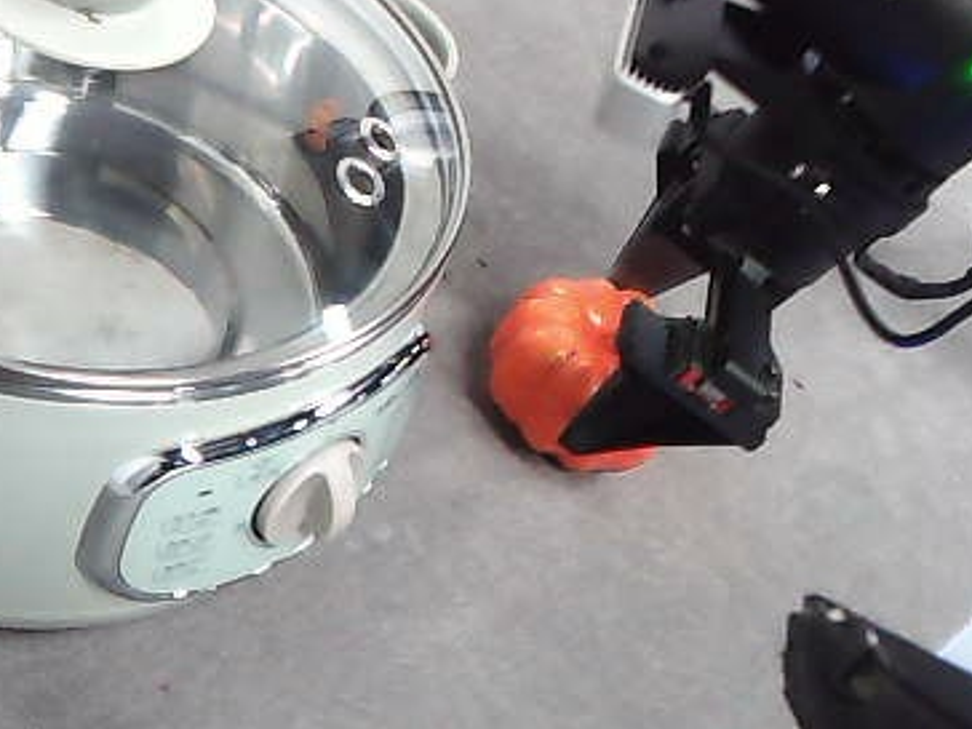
Q: A box must be placed so both the lid and the knob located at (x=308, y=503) are to its left in the image. Which one should it sit just beside, the lid or the knob?
Options: the lid | the knob
A: the knob
Q: If the photo were rotated 180 degrees, which side of the knob would the pumpkin be on, right or left?
Options: right | left
A: left
Q: Would shifting the gripper slightly leftward, as seen by the camera, bring it nearer to the lid?
Options: yes | no
A: yes
